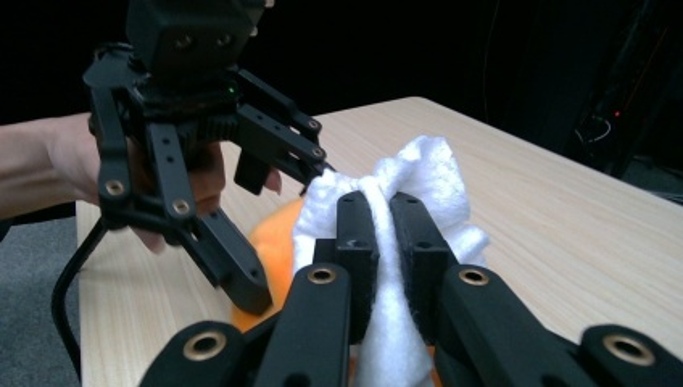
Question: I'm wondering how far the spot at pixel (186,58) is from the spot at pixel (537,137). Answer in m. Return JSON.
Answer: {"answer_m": 1.802}

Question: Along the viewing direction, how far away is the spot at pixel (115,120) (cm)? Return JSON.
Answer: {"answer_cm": 13.8}

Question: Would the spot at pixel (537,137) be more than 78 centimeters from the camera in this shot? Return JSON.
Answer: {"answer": true}

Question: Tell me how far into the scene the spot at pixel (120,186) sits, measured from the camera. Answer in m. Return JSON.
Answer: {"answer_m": 0.125}

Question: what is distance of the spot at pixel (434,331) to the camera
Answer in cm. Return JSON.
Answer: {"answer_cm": 7.3}

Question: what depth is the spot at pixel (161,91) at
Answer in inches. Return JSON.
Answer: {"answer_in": 6.3}

